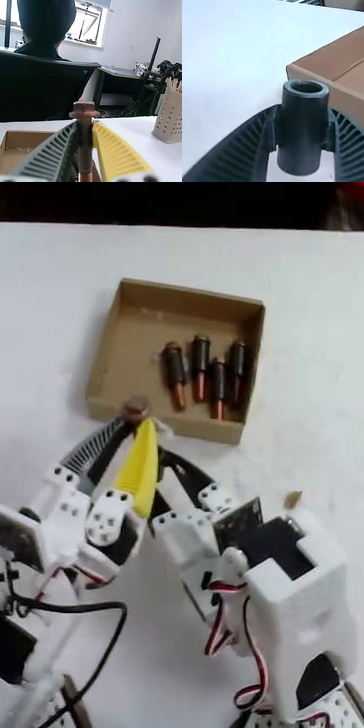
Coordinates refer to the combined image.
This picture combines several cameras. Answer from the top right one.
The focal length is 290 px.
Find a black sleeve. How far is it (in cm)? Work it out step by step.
Pixel: (302, 131)
Edges: (304, 80), (304, 175)
Span in pixels = 175 - 80 = 95 px
Actual span ≈ 4.2 cm
Distance from the camera = focal length · actual span / span in pixels = 290 · 4.2 / 95 = 12.8 cm
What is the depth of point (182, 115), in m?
0.235
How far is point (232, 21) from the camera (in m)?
0.414
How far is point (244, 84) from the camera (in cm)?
27.1
